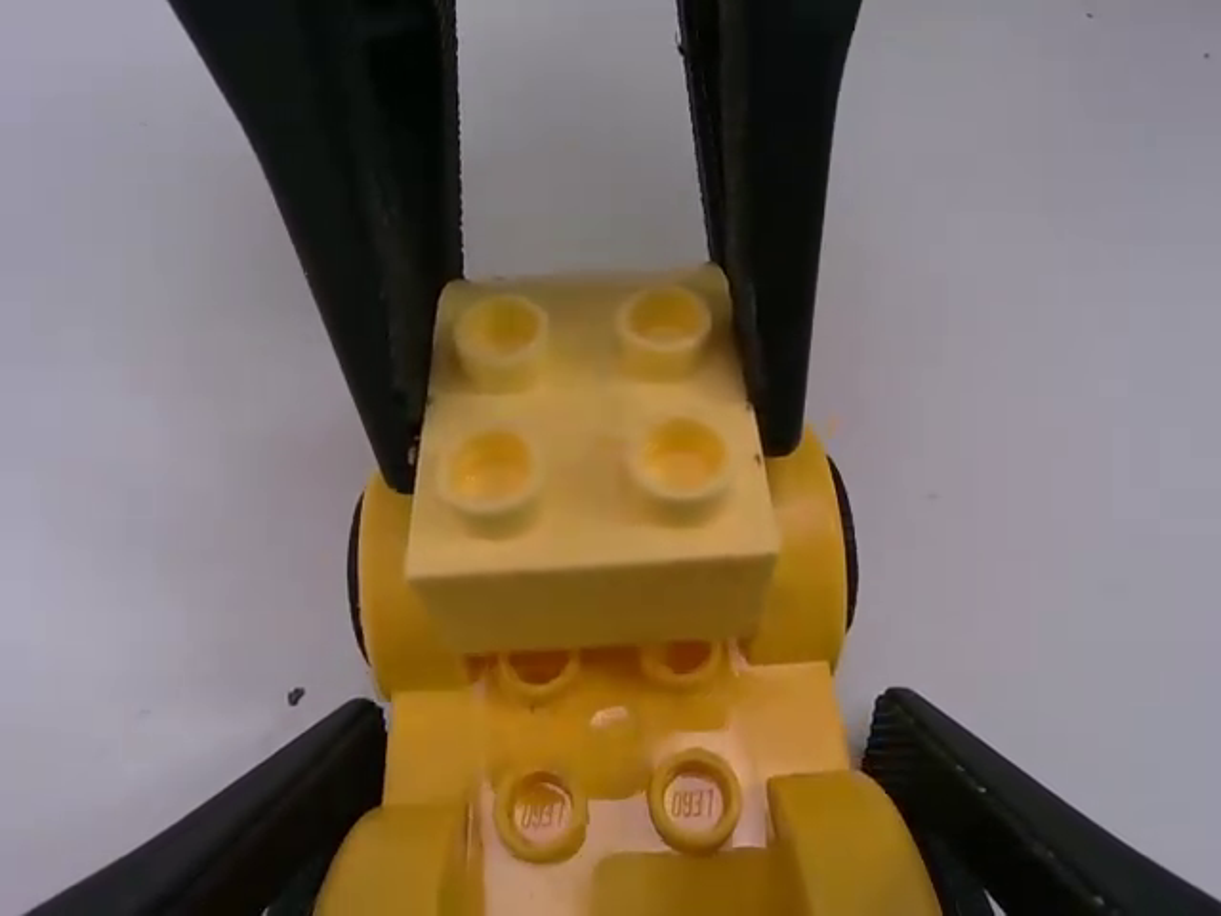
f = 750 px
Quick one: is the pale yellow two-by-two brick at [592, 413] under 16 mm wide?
No.

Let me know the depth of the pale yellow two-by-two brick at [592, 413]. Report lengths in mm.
73 mm.

